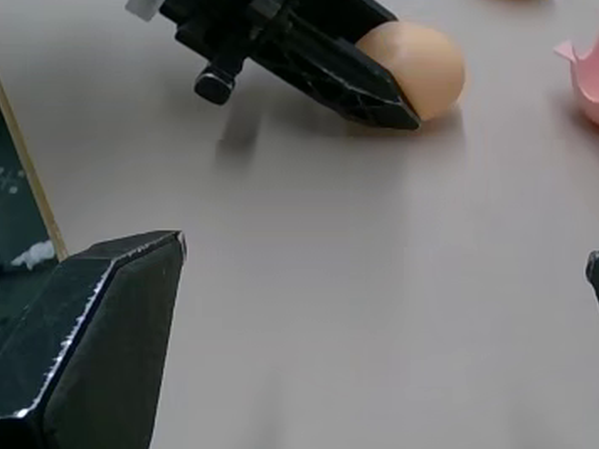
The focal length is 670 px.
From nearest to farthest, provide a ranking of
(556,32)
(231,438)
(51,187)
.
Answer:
(231,438)
(51,187)
(556,32)

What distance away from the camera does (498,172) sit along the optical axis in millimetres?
268

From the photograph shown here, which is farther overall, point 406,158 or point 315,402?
point 406,158

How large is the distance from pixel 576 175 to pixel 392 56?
9.0 centimetres

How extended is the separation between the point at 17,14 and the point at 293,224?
0.184m

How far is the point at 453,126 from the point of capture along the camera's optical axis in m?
0.286

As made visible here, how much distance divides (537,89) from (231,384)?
0.667ft

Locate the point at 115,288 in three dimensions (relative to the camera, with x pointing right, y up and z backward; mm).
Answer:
(-20, -7, -74)

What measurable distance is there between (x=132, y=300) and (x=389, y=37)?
21.5 cm

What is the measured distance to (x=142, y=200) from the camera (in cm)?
25.1

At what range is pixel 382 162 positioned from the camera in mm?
270

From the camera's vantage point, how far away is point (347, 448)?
0.190 m

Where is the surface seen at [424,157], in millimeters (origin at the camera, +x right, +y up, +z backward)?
(52, 28, -273)

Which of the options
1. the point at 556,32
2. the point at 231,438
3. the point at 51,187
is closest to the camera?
the point at 231,438

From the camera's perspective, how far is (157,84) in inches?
11.62

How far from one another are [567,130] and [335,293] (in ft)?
0.459

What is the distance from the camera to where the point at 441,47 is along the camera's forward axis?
10.53 inches

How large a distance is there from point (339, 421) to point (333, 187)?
0.318 ft

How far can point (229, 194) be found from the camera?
25.6 cm

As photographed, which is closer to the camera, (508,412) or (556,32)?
(508,412)

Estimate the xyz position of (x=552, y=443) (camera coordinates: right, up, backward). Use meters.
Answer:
(0.075, -0.065, -0.192)

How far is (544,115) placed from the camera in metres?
0.294

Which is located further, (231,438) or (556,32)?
(556,32)
